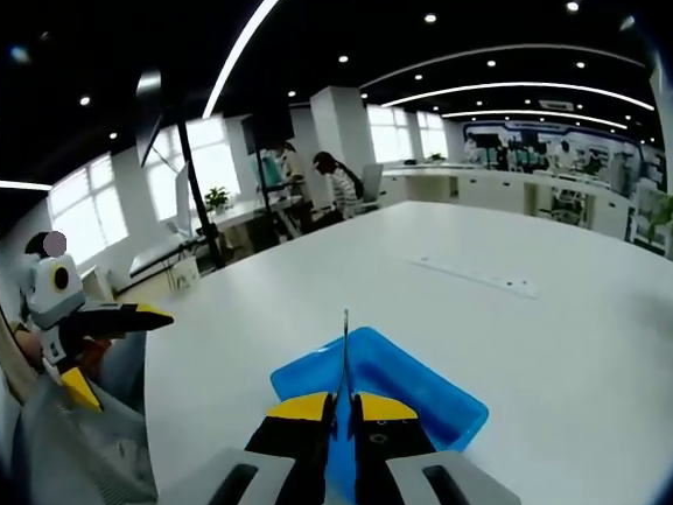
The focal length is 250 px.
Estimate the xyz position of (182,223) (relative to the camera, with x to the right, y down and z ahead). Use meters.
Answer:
(-0.557, -0.118, 0.767)

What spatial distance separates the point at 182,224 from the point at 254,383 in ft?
2.399

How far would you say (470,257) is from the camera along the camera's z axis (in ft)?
1.623

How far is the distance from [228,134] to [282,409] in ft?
15.162

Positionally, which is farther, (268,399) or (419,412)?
(268,399)

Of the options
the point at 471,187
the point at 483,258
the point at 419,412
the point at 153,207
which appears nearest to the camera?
the point at 419,412

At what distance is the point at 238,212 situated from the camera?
2261 millimetres

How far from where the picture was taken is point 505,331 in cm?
26.6

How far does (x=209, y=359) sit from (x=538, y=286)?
1.895 ft

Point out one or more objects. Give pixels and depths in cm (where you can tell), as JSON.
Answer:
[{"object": "container", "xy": [413, 388], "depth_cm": 20.2}, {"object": "tweezers", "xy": [345, 362]}]

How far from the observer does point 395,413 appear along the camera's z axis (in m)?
0.074

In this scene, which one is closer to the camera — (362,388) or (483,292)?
(362,388)

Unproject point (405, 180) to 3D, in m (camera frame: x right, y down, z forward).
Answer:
(0.849, -0.913, 2.903)

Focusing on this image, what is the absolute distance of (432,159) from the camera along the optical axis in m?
4.889

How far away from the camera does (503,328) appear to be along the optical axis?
0.897 feet

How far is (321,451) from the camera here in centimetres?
5.5

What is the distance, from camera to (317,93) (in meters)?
3.568

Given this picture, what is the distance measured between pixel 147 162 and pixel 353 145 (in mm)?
3454
